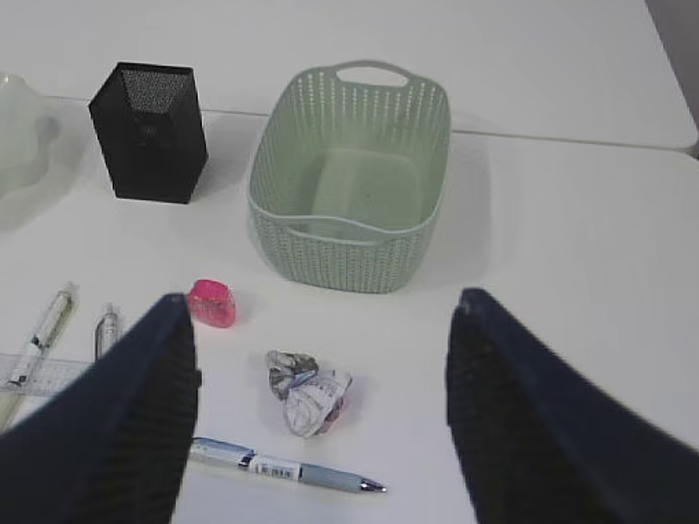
### Does aligning the hand with the pink sharpener involve moving right?
[A] Yes
[B] No
[B]

### Before grasping the blue-grey pen at pixel (209, 451), should you move the gripper right?
[A] No
[B] Yes
[A]

### What is the depth gap between the gripper fingertips and the blue-grey pen at pixel (209, 451), along the approach direction only?
[A] 39.8 cm
[B] 13.6 cm
[C] 23.3 cm
[D] 68.1 cm
[C]

### how far do I still have to push forward to be even with the pink sharpener
[A] 7.6 cm
[B] 15.8 cm
[C] 3.7 cm
[D] 32.7 cm
[D]

